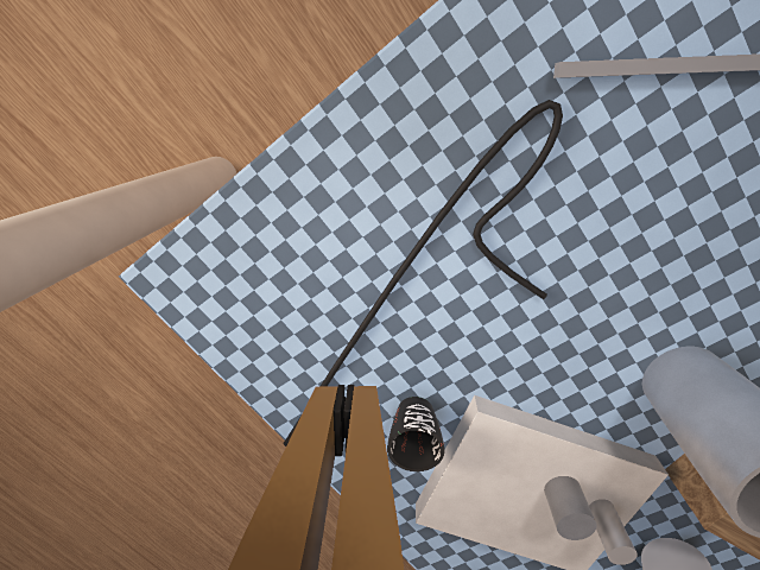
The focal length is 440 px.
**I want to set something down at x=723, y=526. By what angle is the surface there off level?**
0 degrees

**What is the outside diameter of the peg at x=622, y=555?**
2.2 cm

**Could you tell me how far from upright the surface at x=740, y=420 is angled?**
1 degree

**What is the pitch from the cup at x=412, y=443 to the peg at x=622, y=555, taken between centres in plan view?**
18.9 cm

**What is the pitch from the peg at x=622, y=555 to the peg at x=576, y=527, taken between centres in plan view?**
4.3 cm

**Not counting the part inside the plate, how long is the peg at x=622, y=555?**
4.5 cm

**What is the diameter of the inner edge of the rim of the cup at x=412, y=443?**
4.1 cm

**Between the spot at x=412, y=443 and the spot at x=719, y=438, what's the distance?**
21.9 cm

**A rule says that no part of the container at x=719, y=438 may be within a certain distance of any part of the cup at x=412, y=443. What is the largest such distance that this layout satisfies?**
16.8 cm

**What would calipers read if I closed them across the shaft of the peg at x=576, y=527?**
3.1 cm

